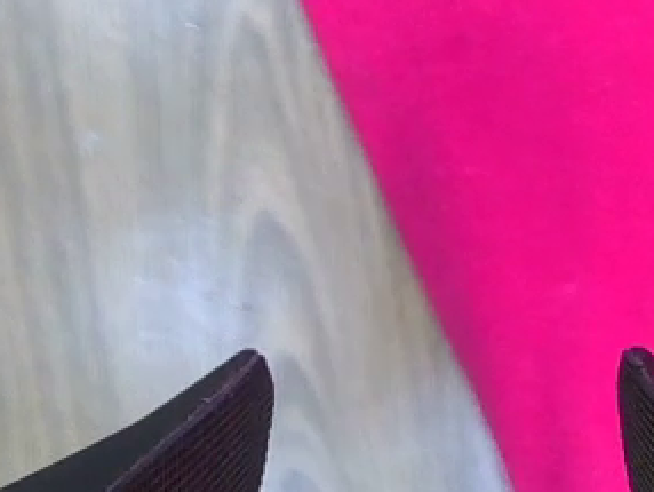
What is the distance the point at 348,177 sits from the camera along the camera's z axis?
0.712ft

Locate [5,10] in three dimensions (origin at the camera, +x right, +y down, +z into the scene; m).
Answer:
(-0.073, -0.054, 0.221)

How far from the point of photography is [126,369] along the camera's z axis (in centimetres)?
23.1

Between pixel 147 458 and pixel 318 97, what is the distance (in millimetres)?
127

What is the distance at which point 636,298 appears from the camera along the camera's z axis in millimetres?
209

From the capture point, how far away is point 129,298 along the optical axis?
0.23 m

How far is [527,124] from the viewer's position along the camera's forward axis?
20.6 cm

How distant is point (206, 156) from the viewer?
0.22 metres

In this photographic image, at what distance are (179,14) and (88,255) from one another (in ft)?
0.20

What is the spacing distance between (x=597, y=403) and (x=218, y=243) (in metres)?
0.10

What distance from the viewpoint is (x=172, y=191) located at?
0.730 feet

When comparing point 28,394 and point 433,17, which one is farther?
point 28,394

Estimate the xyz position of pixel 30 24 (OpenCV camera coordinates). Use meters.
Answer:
(-0.067, -0.051, 0.221)

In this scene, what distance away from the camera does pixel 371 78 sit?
0.21m

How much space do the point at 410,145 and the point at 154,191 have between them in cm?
6.2

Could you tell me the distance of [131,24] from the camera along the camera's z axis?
0.715 ft

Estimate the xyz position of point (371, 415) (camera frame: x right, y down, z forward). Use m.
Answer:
(0.012, 0.042, 0.225)

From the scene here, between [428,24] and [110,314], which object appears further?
[110,314]

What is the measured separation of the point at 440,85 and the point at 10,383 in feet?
0.42

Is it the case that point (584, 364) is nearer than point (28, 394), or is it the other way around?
point (584, 364)
